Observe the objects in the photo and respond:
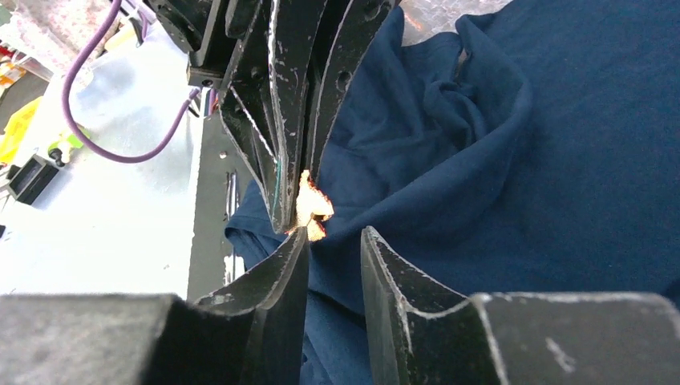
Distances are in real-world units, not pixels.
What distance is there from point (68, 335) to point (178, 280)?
1.119ft

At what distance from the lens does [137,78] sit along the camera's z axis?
0.59 meters

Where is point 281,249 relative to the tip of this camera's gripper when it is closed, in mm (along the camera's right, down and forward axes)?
(-17, 2, -36)

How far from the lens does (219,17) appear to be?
159 millimetres

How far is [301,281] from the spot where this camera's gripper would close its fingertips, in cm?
4.0

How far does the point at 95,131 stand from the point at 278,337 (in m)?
0.64

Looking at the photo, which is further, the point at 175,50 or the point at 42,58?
the point at 42,58

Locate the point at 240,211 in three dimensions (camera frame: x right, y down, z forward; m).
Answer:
(-0.093, 0.017, 0.333)

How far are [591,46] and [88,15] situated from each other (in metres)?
0.86

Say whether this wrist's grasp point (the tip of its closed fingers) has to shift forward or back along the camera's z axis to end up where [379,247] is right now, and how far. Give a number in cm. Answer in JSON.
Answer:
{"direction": "back", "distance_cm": 3.5}

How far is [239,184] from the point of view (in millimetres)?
366

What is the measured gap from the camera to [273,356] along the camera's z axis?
2.57 inches

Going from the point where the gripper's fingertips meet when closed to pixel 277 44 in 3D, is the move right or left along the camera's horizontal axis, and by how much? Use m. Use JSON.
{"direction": "left", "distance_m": 0.023}

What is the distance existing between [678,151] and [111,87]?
0.76 meters

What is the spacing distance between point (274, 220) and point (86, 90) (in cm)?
69.5

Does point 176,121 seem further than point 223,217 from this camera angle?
Yes

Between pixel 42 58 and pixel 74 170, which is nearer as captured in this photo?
pixel 74 170

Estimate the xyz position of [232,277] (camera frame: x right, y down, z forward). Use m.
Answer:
(-0.095, 0.075, 0.313)

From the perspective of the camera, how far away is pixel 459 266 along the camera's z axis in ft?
0.76

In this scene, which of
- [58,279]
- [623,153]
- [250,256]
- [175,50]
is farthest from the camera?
[175,50]

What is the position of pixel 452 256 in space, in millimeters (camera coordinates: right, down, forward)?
(79, 43, 238)

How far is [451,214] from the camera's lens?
23.8cm

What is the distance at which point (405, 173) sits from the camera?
287 millimetres

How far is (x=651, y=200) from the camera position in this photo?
20.9 cm

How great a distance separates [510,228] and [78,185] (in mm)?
569

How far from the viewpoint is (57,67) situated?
68.0cm

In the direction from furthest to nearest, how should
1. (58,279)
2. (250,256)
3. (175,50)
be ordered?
(175,50), (58,279), (250,256)
